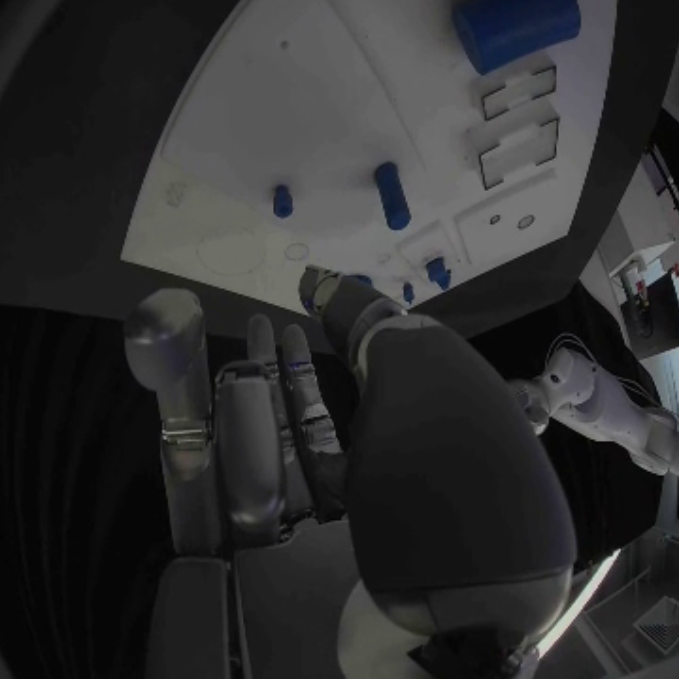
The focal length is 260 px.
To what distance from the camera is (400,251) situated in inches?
10.61

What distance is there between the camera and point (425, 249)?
10.77 inches

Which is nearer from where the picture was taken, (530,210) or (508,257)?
(530,210)

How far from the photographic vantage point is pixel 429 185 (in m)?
0.194

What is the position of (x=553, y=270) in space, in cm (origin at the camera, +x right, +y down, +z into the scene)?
(41.9, -12.1, 38.4)

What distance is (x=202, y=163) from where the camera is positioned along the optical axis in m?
0.123

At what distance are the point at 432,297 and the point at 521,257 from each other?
156 mm

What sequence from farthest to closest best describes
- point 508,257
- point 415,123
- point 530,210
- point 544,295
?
point 544,295, point 508,257, point 530,210, point 415,123

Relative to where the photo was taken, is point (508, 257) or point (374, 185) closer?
point (374, 185)

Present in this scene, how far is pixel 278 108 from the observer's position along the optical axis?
111 millimetres

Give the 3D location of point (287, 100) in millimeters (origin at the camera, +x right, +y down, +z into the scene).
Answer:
(-28, -98, 109)

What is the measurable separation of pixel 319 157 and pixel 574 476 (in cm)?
145.0

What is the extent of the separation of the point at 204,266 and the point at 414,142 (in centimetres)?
19.6

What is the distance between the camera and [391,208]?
152 millimetres

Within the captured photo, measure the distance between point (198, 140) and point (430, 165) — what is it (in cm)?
16.1

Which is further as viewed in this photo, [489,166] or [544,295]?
[544,295]

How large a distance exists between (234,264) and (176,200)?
83 mm

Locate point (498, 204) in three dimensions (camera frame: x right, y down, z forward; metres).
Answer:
(0.156, -0.112, 0.210)

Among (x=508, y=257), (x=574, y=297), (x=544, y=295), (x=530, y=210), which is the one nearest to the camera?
(x=530, y=210)

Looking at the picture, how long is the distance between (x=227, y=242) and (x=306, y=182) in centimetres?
8.7

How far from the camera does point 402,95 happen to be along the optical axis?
0.413 ft

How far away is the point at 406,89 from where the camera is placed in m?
0.123

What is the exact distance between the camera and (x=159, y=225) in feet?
0.532
